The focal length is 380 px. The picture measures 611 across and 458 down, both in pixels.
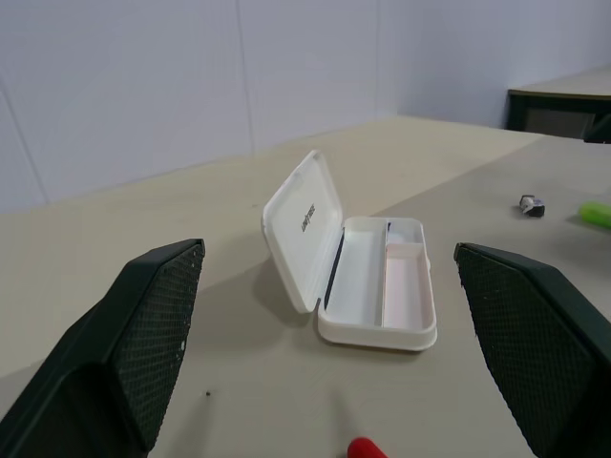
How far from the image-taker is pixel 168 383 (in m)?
0.075

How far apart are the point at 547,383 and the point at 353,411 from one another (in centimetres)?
16.3

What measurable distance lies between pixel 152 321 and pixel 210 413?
166 mm

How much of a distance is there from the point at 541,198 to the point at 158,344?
52.9cm

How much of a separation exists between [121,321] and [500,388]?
77 millimetres

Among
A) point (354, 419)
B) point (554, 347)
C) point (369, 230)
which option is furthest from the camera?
point (369, 230)

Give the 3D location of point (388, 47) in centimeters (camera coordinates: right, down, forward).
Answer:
(19.6, -44.3, 88.1)

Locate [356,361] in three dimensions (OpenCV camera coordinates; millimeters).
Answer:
(34, 84, 248)

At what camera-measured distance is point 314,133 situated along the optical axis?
0.855m

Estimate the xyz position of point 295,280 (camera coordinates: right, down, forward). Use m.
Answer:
(-0.007, 0.032, 0.266)

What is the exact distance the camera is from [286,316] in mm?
294

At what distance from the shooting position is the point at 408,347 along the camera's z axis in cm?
25.0

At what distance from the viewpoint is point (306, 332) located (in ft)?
0.905

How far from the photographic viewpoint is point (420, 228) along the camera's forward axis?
39.8 cm

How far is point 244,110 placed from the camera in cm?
75.5

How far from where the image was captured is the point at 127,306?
64 millimetres

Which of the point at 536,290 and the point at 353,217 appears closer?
the point at 536,290

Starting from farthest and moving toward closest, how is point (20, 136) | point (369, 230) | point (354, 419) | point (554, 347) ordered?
point (20, 136) → point (369, 230) → point (354, 419) → point (554, 347)

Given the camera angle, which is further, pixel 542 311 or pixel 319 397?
pixel 319 397

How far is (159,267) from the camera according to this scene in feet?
0.246

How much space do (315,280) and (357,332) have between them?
0.201ft

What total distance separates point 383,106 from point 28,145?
2.419 ft

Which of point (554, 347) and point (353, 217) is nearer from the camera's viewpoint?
point (554, 347)
